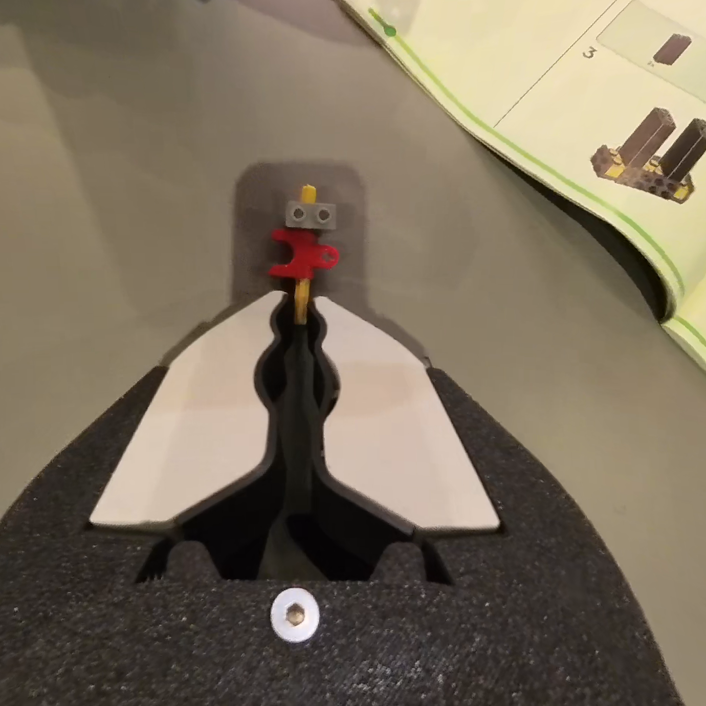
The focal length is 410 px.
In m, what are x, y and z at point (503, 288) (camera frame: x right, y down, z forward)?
(0.057, -0.027, 0.170)

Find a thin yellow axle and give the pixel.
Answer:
(303, 302)

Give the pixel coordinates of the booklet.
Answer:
(605, 79)

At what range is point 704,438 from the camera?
191mm

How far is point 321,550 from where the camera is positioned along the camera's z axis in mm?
144

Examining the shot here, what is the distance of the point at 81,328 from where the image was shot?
0.125 m

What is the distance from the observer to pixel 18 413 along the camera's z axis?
11.9 centimetres

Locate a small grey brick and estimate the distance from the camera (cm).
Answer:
[311, 214], 13.2 cm

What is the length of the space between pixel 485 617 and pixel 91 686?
0.045 m

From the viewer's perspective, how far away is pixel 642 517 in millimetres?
180

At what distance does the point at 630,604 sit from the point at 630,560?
14.1 cm

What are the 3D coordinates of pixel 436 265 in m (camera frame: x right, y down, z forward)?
(0.030, -0.035, 0.162)

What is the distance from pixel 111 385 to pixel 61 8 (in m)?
0.136

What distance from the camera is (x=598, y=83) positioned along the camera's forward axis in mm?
180

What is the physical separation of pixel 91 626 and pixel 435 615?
0.133 ft

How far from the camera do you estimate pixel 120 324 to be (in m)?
0.129

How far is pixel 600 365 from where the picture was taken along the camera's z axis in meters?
0.180
